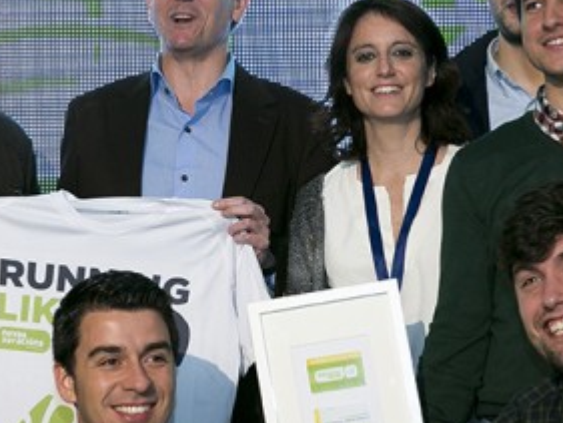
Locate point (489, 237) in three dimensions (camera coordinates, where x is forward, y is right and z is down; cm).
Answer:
(473, 53, 7)

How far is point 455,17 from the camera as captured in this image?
7.07 m

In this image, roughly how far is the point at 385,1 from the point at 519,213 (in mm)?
1267

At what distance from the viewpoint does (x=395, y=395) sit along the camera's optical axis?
15.7 ft

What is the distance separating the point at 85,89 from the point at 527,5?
99.1 inches

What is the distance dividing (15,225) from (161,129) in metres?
0.64

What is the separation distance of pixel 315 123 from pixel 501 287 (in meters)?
0.99

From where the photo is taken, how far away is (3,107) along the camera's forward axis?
274 inches

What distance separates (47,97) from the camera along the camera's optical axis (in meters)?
6.99

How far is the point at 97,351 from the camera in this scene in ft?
14.2

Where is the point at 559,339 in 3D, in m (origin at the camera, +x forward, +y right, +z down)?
(4.13, 0.61, 0.28)

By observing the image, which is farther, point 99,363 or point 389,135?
point 389,135

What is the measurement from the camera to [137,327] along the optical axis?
4.35m

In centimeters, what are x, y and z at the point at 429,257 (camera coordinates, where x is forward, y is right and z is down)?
(507, 40, 13)

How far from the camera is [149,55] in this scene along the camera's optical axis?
7044 mm

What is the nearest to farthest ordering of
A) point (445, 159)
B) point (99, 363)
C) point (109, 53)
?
point (99, 363)
point (445, 159)
point (109, 53)

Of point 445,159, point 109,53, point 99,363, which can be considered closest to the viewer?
point 99,363

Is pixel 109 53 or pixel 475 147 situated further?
pixel 109 53

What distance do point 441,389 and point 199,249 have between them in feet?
3.05

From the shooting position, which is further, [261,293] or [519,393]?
[261,293]

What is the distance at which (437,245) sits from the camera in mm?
5074

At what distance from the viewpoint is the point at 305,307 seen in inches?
190

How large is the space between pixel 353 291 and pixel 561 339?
790 mm
